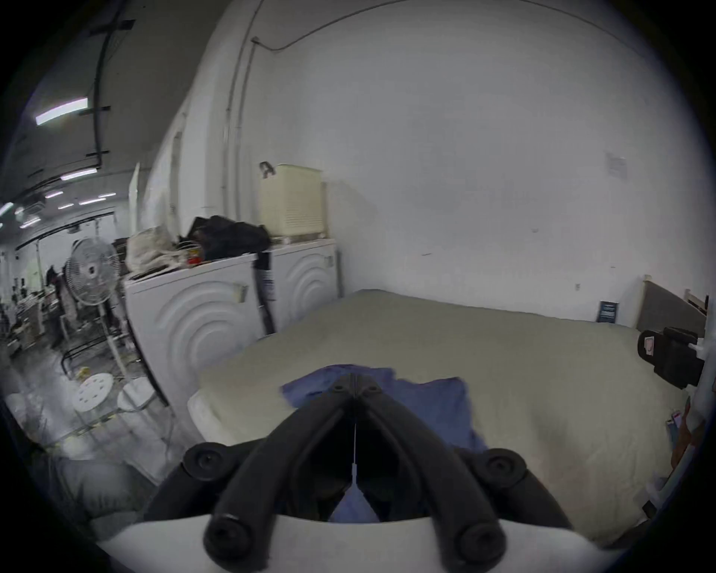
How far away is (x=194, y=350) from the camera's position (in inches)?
24.14

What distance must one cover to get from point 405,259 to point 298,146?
125.9cm

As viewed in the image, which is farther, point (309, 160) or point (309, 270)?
point (309, 160)

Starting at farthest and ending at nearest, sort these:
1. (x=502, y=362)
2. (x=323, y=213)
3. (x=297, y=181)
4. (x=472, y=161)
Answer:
1. (x=323, y=213)
2. (x=297, y=181)
3. (x=472, y=161)
4. (x=502, y=362)

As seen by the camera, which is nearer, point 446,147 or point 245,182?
point 446,147

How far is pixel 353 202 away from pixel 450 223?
0.65m

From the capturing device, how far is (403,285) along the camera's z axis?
4.417 ft

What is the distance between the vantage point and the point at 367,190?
4.240 ft

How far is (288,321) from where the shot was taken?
1.05 m

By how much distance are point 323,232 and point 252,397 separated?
1.18 m

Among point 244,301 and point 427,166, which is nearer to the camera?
point 244,301

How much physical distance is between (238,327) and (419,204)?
3.779 feet

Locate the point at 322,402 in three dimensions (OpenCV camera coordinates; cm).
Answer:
(-1.6, 5.1, 8.4)

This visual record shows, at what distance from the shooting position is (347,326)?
2.940 feet

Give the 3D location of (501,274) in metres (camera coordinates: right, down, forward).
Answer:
(0.809, -0.072, 1.028)

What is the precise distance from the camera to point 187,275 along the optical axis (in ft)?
1.89

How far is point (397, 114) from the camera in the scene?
1033mm

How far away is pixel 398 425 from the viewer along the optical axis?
2.66 inches

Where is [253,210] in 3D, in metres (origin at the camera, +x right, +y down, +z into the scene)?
(-0.914, -0.667, 1.626)

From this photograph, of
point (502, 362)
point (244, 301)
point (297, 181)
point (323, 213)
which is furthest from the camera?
point (323, 213)

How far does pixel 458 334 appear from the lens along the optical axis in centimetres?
80.0

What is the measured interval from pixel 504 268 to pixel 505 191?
436 millimetres

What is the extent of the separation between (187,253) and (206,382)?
57.1 cm
